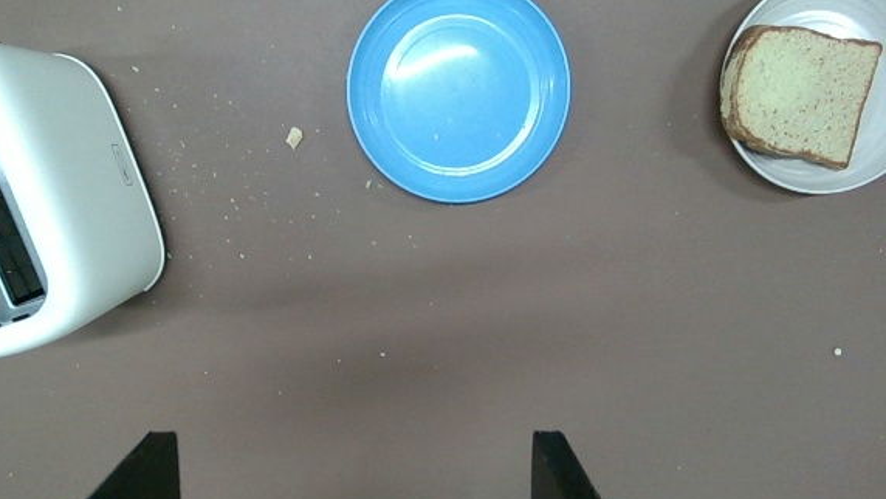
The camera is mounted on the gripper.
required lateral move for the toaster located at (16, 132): left
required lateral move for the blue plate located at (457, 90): right
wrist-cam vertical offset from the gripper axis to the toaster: up: 98 mm
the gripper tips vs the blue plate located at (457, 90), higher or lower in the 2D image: lower
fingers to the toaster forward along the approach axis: 246 mm
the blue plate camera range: 544 mm
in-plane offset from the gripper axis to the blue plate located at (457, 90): right: 66 mm, up: 143 mm
